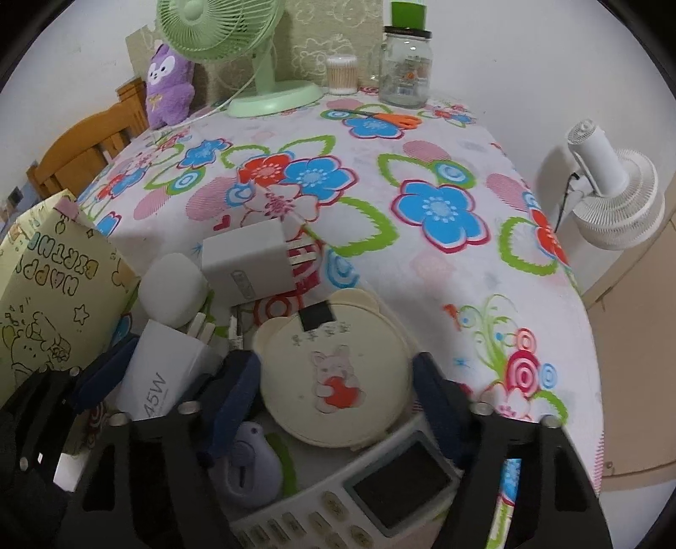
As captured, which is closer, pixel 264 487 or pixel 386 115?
pixel 264 487

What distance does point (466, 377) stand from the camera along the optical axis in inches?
4.73

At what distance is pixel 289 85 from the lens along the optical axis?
1.180ft

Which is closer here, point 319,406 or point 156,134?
point 319,406

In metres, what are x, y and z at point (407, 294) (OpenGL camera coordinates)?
(0.041, -0.003, -0.148)

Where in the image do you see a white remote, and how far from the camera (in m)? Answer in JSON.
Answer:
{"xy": [380, 486], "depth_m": 0.081}

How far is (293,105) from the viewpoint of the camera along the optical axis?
1.080ft

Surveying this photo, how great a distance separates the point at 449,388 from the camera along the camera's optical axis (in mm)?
82

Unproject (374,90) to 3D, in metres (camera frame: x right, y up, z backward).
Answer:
(0.072, 0.379, -0.386)

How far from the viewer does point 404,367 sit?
0.371 ft

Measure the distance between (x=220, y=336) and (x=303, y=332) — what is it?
0.05m

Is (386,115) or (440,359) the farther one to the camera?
(386,115)

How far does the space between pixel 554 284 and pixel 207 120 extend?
53.1 cm

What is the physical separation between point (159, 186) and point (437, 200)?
0.30 meters

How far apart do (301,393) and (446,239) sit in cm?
13.8

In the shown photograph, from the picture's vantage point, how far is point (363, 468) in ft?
0.28

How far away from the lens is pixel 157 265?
148 mm

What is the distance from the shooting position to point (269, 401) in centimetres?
11.0

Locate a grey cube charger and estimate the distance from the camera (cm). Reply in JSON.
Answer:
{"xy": [249, 262], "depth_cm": 12.3}
